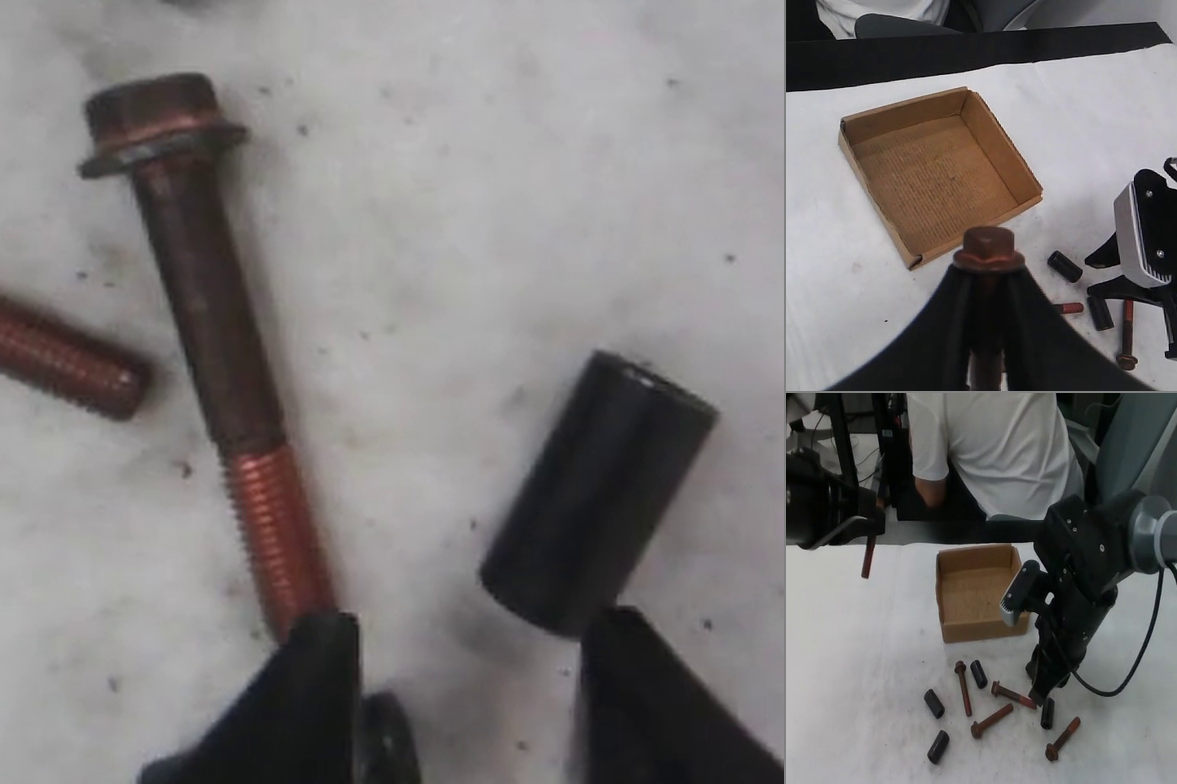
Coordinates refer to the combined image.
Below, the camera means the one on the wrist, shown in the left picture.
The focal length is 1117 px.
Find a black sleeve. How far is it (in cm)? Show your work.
Location: (598, 496)
Edge pixels: (526, 621), (659, 377)
Apparent span = √((659 − 526)² + (621 − 377)²) = 278 px
Real span ≈ 3.4 cm
Depth = focal length × real span / apparent span = 1117 × 3.4 / 278 = 13.7 cm
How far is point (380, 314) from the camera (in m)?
0.147
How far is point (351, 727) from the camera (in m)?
0.105
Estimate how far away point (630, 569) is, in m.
0.141
